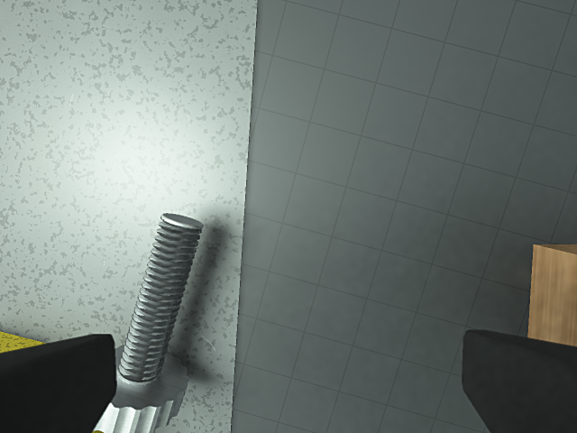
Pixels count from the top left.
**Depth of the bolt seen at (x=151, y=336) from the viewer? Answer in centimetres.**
14.6

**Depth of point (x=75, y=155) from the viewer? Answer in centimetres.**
17.3

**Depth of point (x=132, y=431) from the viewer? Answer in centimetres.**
13.6

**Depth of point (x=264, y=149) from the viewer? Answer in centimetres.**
17.0

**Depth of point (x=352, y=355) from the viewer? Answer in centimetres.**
17.7

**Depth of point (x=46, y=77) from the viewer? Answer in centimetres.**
17.0

